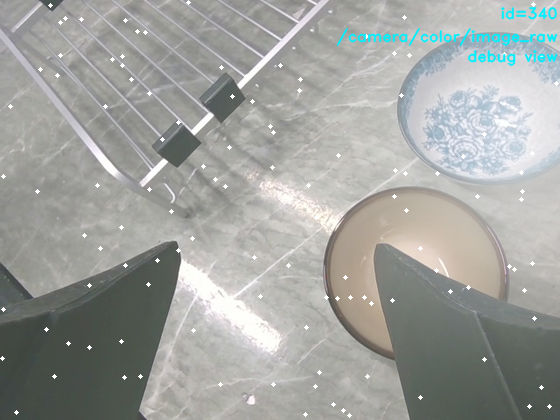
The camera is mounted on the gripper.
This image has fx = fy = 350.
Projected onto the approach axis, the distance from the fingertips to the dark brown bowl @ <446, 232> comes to 6.0 cm.
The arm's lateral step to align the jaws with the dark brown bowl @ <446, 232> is 11.6 cm right.
